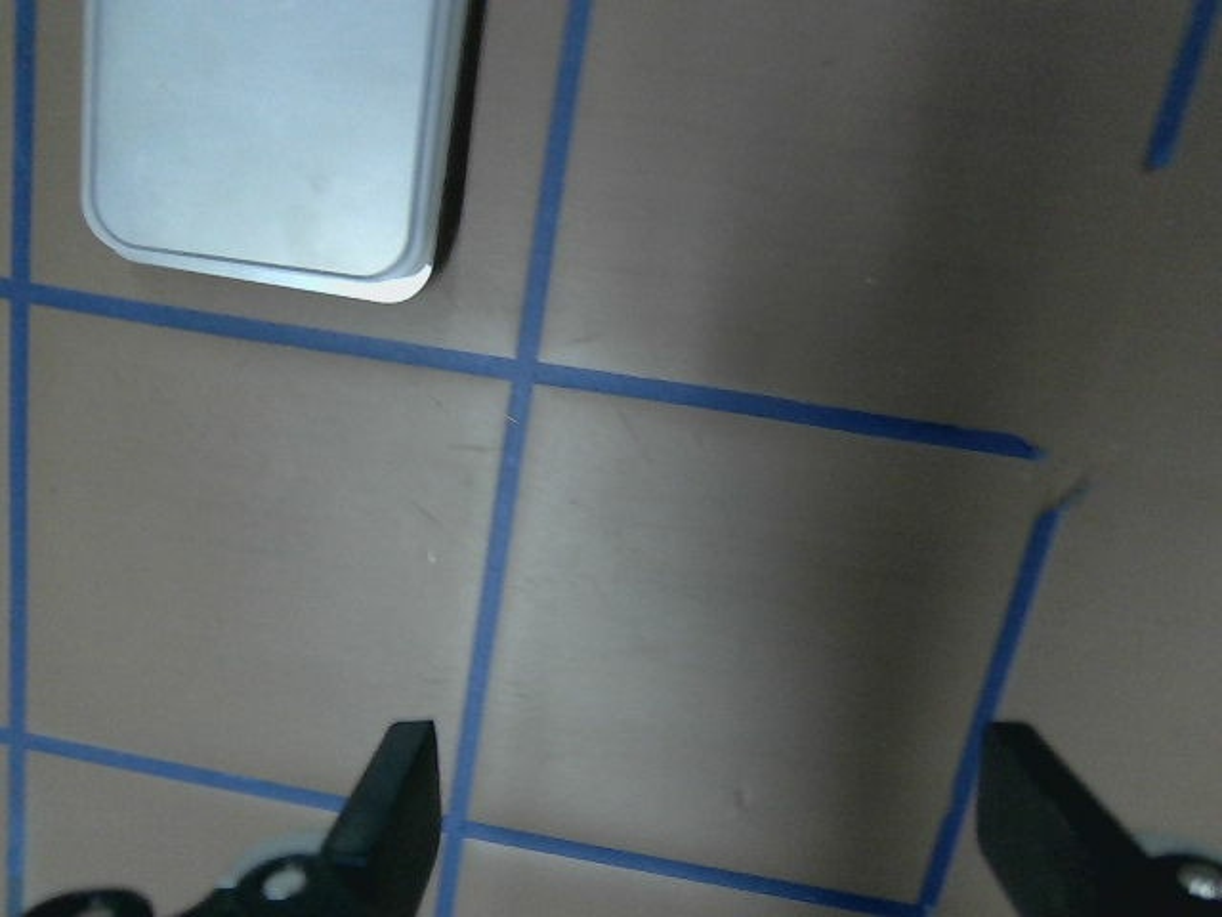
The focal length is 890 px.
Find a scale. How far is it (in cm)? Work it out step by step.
Location: (266, 136)
Edges: (83, 151), (464, 151)
Size in pixels = 464 - 83 = 381 px
Actual size ≈ 17.5 cm
Depth = focal length * actual size / size in pixels = 890 * 17.5 / 381 = 40.9 cm
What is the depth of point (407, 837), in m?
0.119
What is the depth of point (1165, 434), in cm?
41.7
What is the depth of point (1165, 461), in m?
0.420
